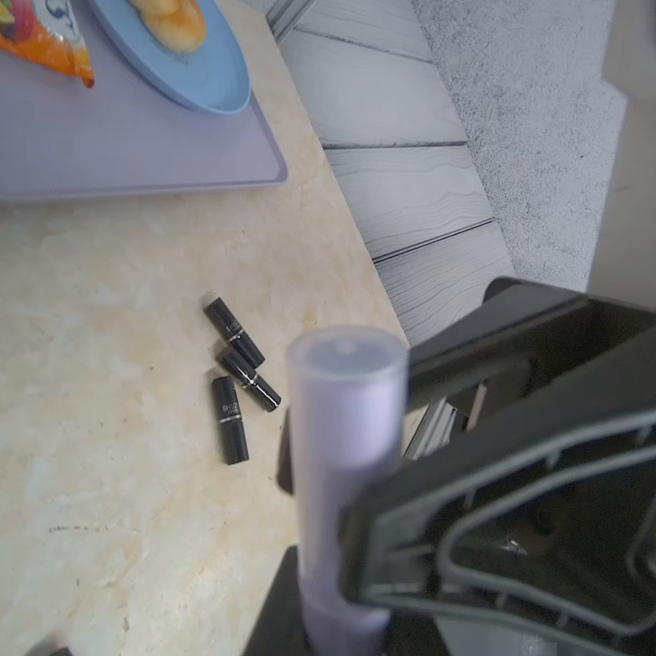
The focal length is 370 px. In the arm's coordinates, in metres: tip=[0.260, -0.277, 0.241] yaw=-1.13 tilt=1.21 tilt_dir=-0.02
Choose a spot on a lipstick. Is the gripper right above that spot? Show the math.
Lipstick: at (230, 361)
Where the gripper would land: (53, 567)
Offset right in the picture ~ 0.091 m
Offset up in the picture ~ 0.160 m
Picture right, in the arm's axes = (cos(yaw), sin(yaw)) = (cos(-1.13), sin(-1.13)) = (0.427, -0.904)
Picture up, in the arm's axes = (-sin(yaw), cos(yaw)) = (0.904, 0.427)
Move = offset right * picture right + offset up * picture up = 0.091 * (0.427, -0.904) + 0.160 * (0.904, 0.427) = (0.183, -0.014) m
New position = tip + move = (0.260, -0.277) + (0.183, -0.014) = (0.443, -0.291) m
Length of the move = sqrt(0.183**2 + (-0.014)**2) = 0.184 m
Lined up (within 0.02 m)? 0.184 >= 0.02, so no
